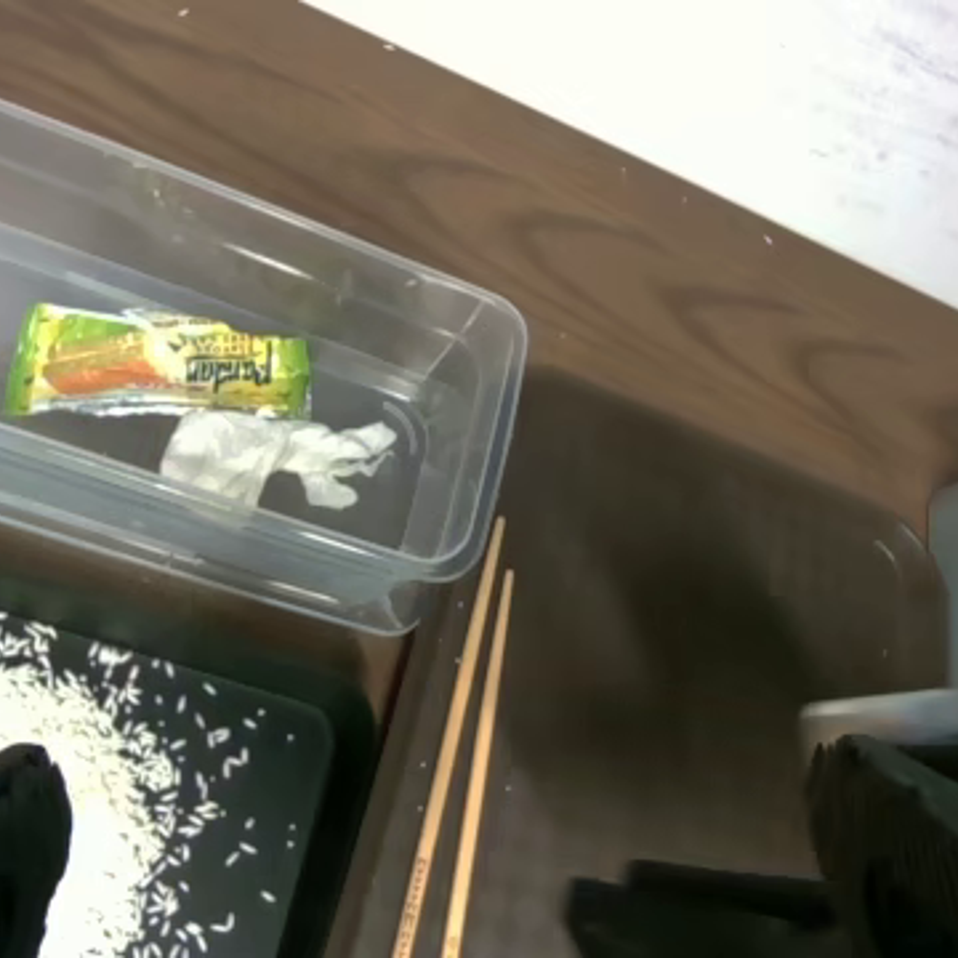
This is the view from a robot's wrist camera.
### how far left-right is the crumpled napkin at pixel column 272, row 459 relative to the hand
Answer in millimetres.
Left by 74 mm

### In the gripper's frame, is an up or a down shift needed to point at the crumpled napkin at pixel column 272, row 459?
Down

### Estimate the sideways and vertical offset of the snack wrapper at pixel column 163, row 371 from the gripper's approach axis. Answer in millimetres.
Left by 128 mm, down by 62 mm

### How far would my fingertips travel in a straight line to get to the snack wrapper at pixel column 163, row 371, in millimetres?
Around 351 mm

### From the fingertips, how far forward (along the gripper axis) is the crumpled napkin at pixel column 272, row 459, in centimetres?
Around 29.5 cm

